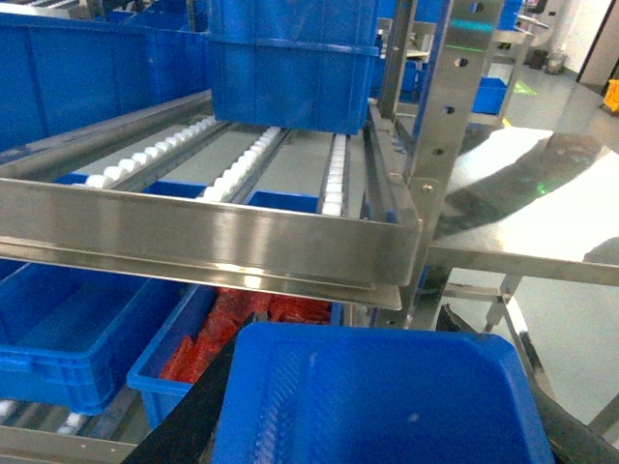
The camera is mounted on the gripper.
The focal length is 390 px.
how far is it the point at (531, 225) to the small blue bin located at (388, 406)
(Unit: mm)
Somewhere around 695 millimetres.

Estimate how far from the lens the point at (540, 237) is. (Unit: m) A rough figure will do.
I'd estimate 0.63 metres.

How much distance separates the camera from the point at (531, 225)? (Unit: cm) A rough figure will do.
It's 66 centimetres away.

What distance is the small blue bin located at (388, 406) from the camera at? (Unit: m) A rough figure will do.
0.06 metres or so.

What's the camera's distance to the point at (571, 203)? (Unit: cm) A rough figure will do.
74 centimetres, roughly.

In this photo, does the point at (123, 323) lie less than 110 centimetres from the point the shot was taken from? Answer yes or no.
Yes.

